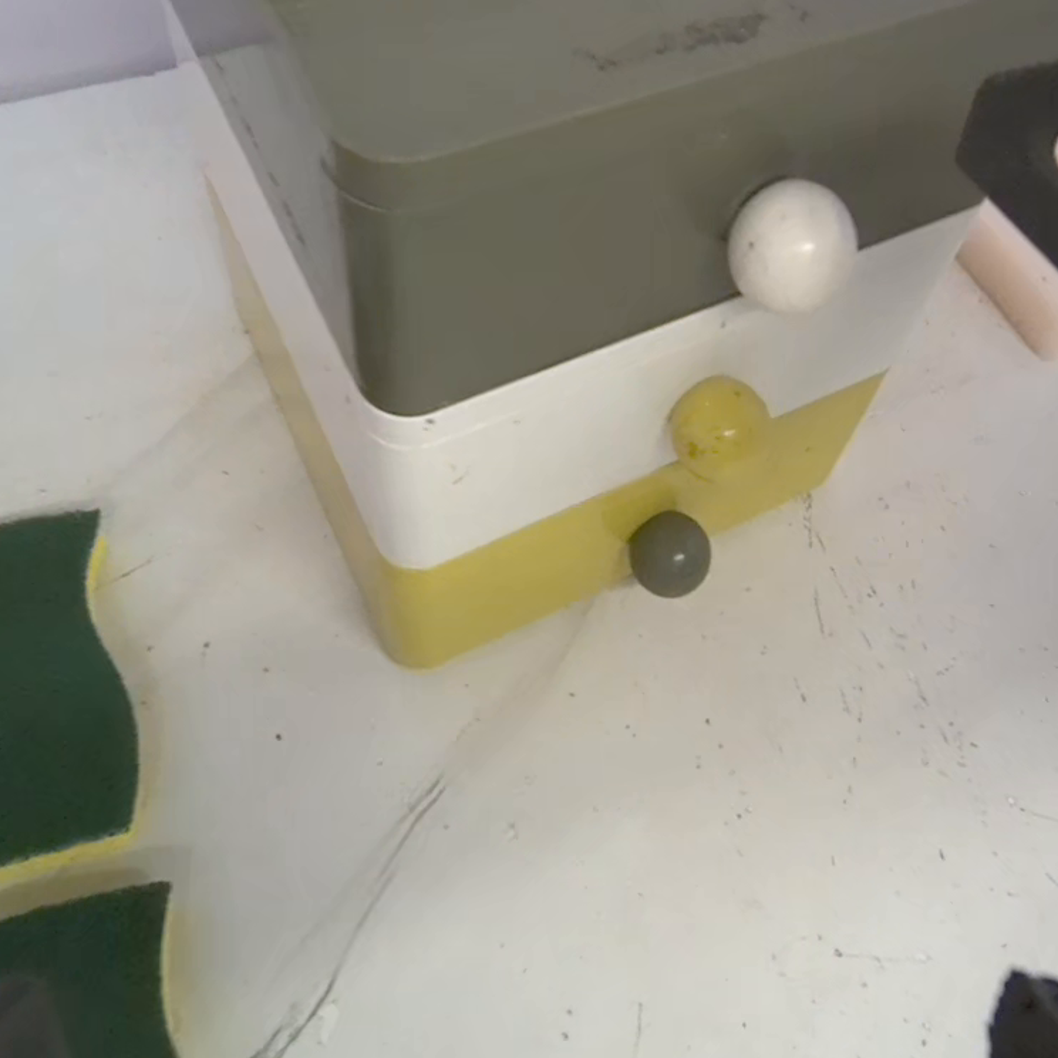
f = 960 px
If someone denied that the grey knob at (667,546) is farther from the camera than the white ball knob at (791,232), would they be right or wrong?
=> Wrong
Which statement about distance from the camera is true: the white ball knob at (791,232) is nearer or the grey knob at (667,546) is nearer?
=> The white ball knob is nearer
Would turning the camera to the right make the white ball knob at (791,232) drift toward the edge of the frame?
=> No
